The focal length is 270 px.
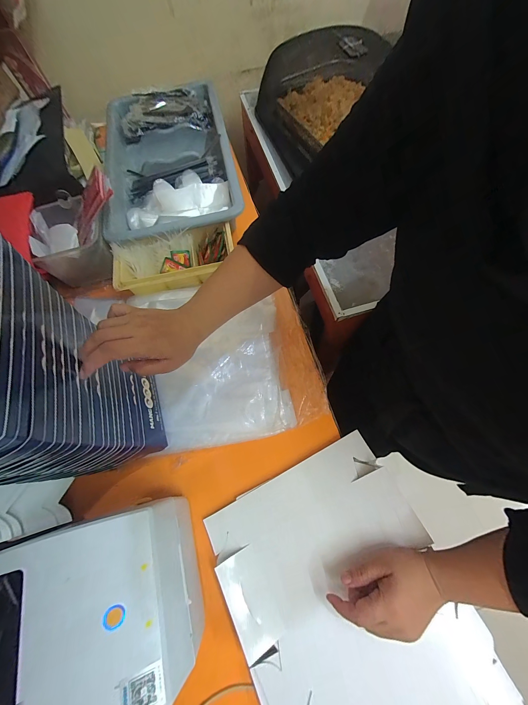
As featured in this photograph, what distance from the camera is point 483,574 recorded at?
299mm

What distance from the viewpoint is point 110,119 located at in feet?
2.14

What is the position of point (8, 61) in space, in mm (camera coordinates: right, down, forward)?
(-580, -661, 600)

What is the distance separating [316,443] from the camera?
16.61 inches

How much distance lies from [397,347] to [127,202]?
65.4cm

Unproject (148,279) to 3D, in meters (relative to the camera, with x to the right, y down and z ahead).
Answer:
(-0.217, -0.138, 0.501)

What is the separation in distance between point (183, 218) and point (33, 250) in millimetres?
283

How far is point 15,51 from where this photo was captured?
0.59 m

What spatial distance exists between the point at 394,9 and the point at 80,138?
0.95 metres

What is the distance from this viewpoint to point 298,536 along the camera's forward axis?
39.3 centimetres

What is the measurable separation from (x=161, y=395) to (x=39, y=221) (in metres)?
0.43

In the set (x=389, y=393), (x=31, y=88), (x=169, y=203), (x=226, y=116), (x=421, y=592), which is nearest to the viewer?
(x=421, y=592)

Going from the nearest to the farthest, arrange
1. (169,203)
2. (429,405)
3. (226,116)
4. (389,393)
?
1. (429,405)
2. (389,393)
3. (169,203)
4. (226,116)

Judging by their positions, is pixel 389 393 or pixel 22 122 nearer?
pixel 389 393

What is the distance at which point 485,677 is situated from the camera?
336 mm

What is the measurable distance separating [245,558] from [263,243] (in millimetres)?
448

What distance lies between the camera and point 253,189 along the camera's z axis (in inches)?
39.87

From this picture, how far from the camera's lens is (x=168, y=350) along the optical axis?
1.071 feet

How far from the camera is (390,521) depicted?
377 mm

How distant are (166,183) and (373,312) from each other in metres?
0.49

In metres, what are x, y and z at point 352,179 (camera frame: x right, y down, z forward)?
(0.105, -0.203, 0.309)

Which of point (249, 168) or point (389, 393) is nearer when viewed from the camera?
point (389, 393)

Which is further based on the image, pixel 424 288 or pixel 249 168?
pixel 249 168
